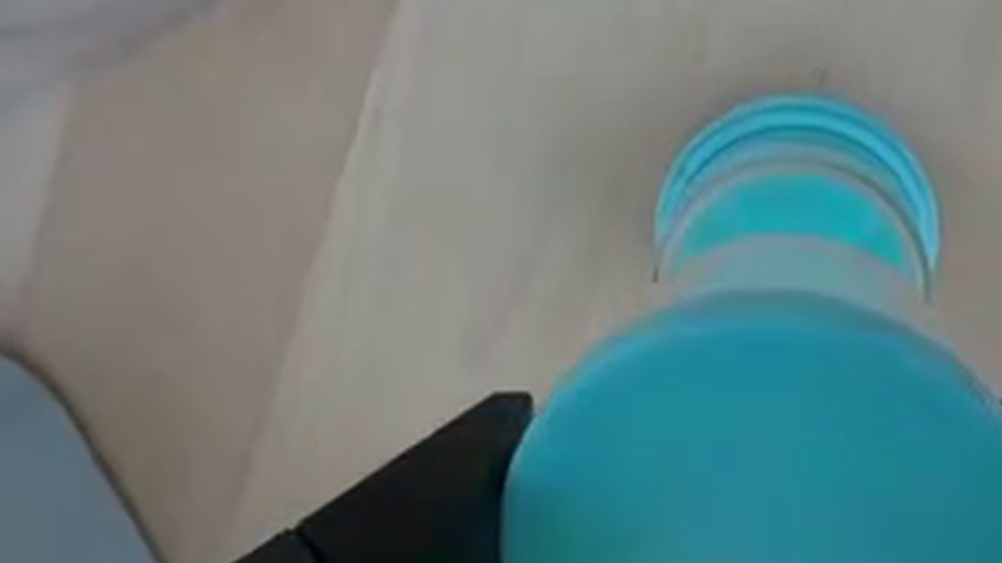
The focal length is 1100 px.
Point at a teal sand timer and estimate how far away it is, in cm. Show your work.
Position in the image: (781, 520)
Edge pixels: (504, 557), (978, 382)
Size in the image = √((978 - 504)² + (557 - 382)²) = 505 px
True size ≈ 3.9 cm
Distance from the camera = focal length × true size / size in the image = 1100 × 3.9 / 505 = 8.5 cm
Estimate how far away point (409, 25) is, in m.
0.172
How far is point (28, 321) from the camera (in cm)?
18.9
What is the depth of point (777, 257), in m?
0.098
